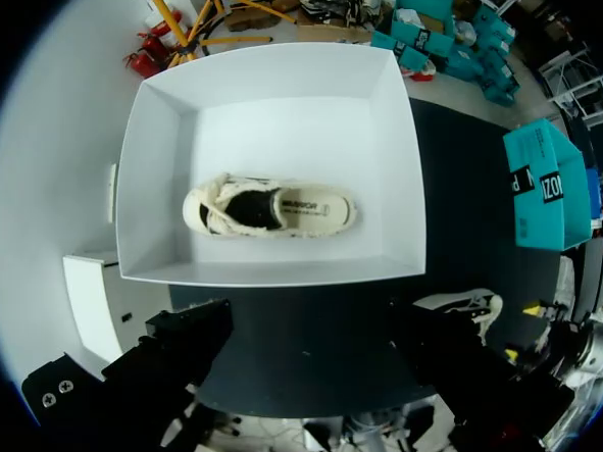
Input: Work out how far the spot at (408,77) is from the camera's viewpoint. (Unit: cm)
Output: 104.9 centimeters
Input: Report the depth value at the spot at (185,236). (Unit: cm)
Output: 34.8 centimeters
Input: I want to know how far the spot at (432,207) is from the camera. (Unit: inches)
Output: 13.4 inches
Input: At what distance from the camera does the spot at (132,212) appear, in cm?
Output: 24.0 centimeters
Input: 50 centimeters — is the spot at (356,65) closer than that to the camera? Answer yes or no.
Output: yes
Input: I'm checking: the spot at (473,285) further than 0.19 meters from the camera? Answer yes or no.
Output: yes
